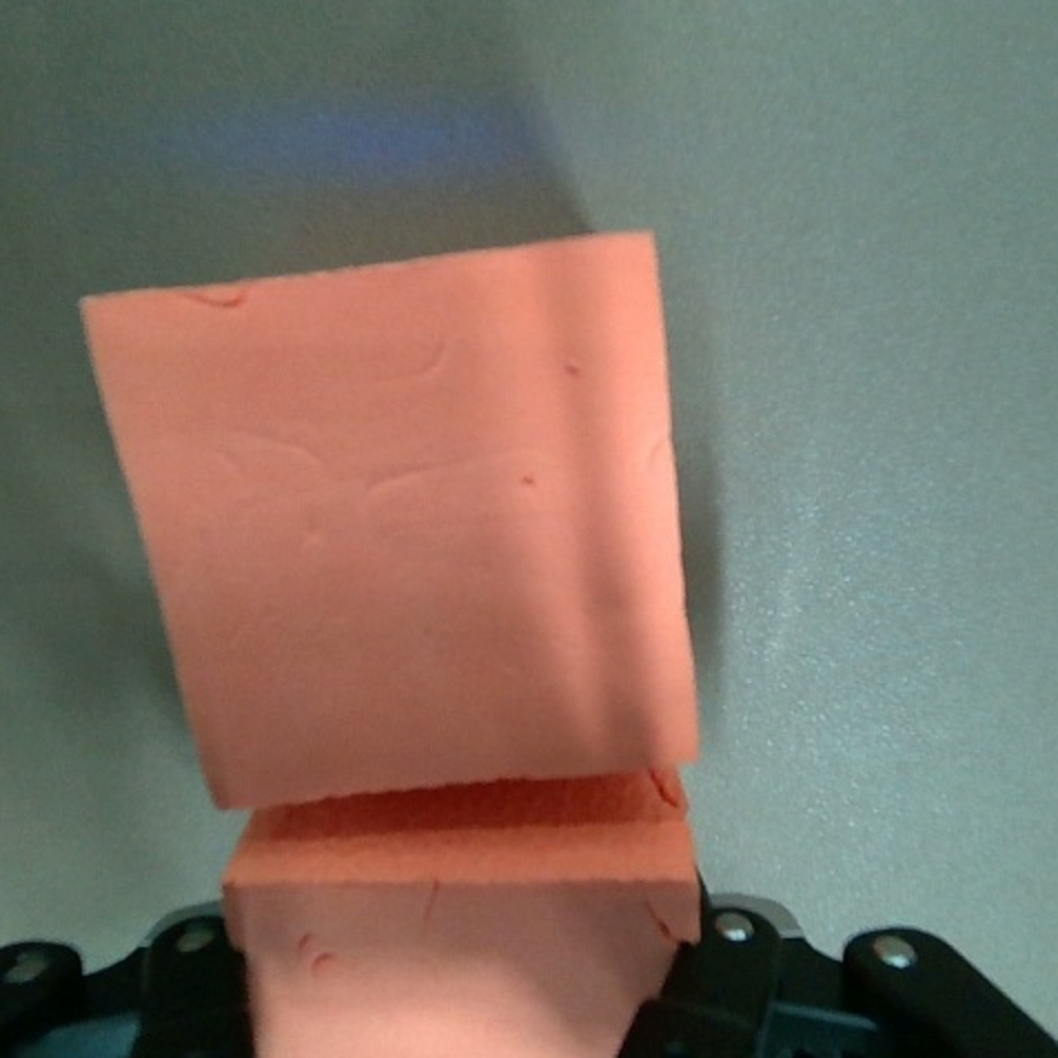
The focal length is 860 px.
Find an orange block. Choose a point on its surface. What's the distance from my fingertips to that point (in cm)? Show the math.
Where the fingertips would meet: at (488, 842), depth ≈ 16.4 cm
Orange block: at (402, 480), depth ≈ 9.4 cm
Ahead = object depth − fingertip depth = 9.4 − 16.4 = -7.0 cm
Right of the fingertips ≈ -0.5 cm
Down from the fingertips ≈ -6.5 cm
Total distance = √(ahead² + right² + down²) = √((-7.0)² + (-0.5)² + (-6.5)²) = 9.6 cm
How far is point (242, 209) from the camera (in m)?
0.15
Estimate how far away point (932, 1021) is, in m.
0.09
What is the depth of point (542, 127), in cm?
14.1
